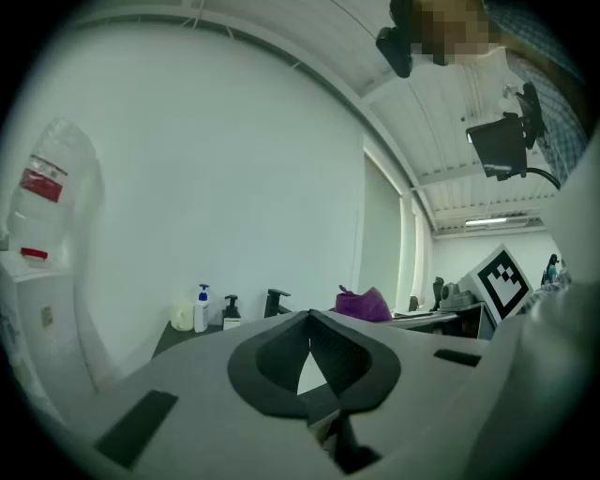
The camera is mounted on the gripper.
Q1. Find out if the dispenser at [231, 313] is farther than 0.2 m from the camera
Yes or no?
A1. Yes.

Q2. Find out if the spot at [430, 187] is farther than 1.6 m from the camera
Yes or no?
A2. Yes.

Q3. Find out if the spot at [355, 189] is farther than 0.8 m from the camera
Yes or no?
A3. Yes.

Q4. Find out if the spot at [242, 286] is farther than 0.2 m from the camera
Yes or no?
A4. Yes.

Q5. Find out if the spot at [196, 211] is farther than 0.2 m from the camera
Yes or no?
A5. Yes.

